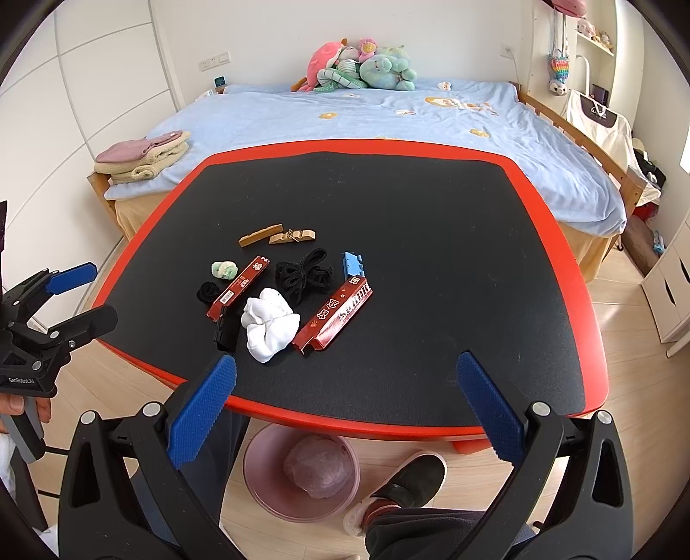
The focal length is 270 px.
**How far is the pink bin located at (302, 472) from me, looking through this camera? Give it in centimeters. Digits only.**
50.3

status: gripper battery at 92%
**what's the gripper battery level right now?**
the gripper battery is at 92%.

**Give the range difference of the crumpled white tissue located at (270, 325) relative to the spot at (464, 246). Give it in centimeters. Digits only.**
-8.0

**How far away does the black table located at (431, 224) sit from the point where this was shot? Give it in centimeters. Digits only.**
32.3

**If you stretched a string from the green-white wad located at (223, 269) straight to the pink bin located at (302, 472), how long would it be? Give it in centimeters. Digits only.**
52.0

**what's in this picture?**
a black table with a red edge in a bedroom, with a few small items like red wrappers, wooden clips and a crumpled white wad on it, and gripper jaws in the foreground.

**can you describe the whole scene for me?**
it's a bright bedroom with a bed covered in a light blue spread, with plush toys at the far side and folded blankets on a corner. in front of it is a black table with a red border holding a small cluster of clutter, including red wrappers, a black bundle and a white wad. black gripper jaws with blue pads reach in from the bottom, and a pink bin sits on the wooden floor below the table.

